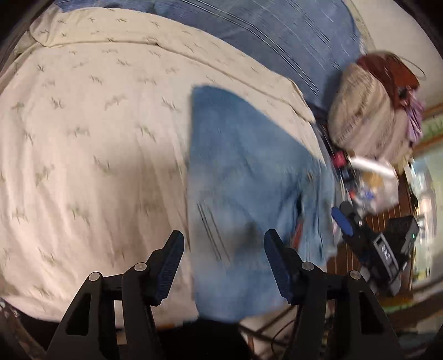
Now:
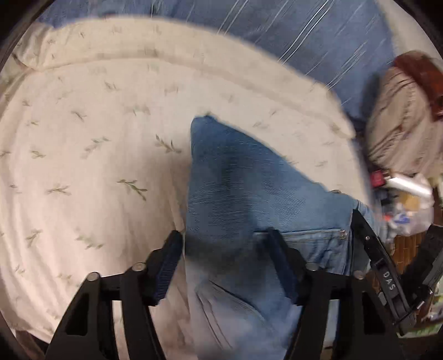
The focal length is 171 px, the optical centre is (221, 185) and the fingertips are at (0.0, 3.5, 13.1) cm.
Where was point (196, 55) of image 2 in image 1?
[188, 47]
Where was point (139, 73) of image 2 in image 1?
[146, 55]
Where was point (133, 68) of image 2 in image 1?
[140, 51]
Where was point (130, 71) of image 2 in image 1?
[138, 53]
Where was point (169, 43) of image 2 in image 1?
[167, 35]
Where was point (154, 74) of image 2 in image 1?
[157, 57]
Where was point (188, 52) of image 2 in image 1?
[182, 44]
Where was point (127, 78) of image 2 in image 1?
[136, 58]
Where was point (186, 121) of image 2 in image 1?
[184, 93]
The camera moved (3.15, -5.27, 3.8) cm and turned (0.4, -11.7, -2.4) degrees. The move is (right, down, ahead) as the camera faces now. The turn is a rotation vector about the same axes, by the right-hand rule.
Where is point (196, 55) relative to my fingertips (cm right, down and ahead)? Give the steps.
Match in image 1: (188, 47)
Lens distortion: too large to triangulate
Depth by eye ≈ 17.6 cm
Right of the camera ≈ -3.4 cm
Down from the camera ≈ -17.2 cm
Offset = (right, down, depth) - fingertips = (-3.4, -17.2, 17.6) - (0.0, 3.5, 13.1) = (-3.4, -20.7, 4.5) cm
Would closing now pinch that exact spot? no
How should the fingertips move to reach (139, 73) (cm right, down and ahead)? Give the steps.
Match in image 1: (146, 55)
Lens distortion: too large to triangulate
Depth by eye ≈ 14.4 cm
Right of the camera ≈ -9.1 cm
Down from the camera ≈ -12.5 cm
Offset = (right, down, depth) - fingertips = (-9.1, -12.5, 14.4) - (0.0, 3.5, 13.1) = (-9.1, -16.0, 1.3) cm
Would closing now pinch that exact spot? no
